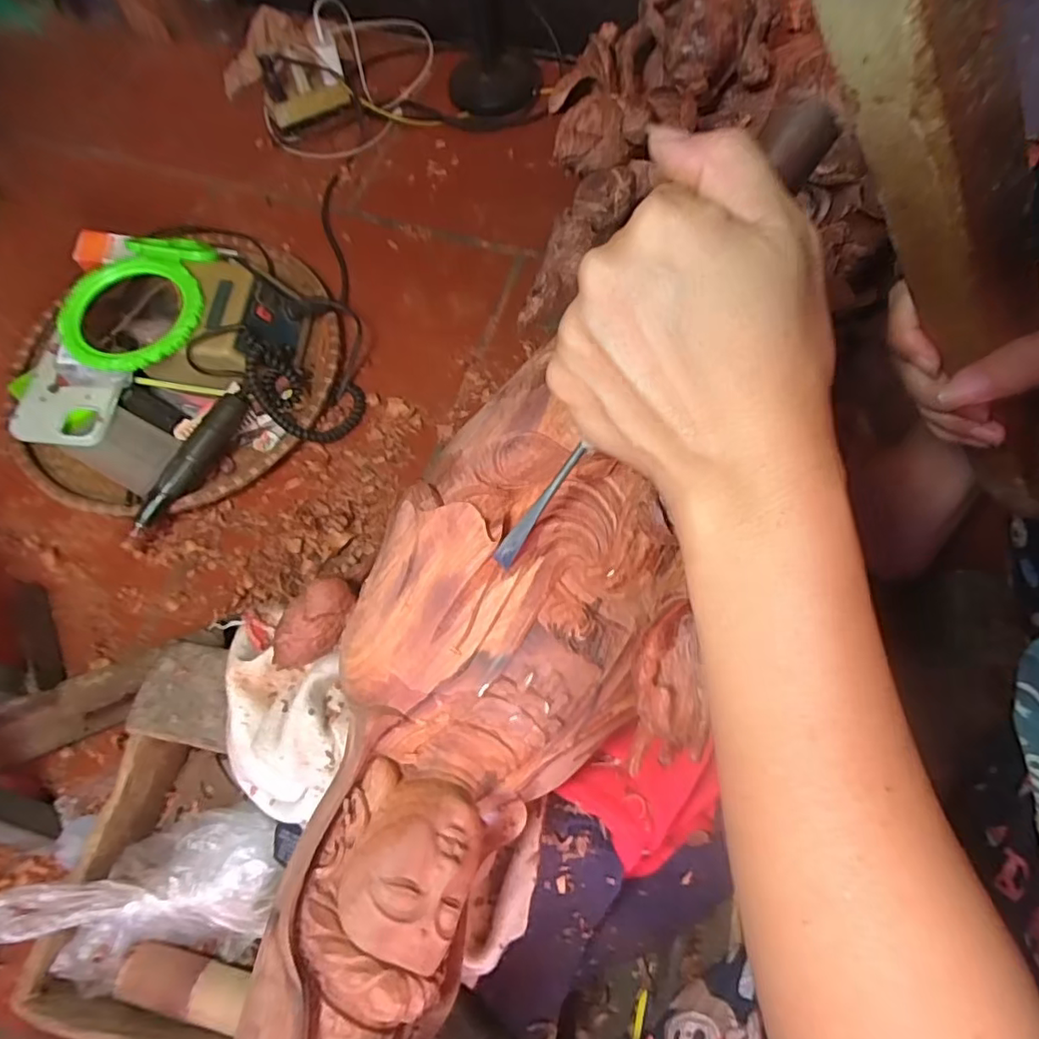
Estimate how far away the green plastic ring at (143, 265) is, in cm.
56.3
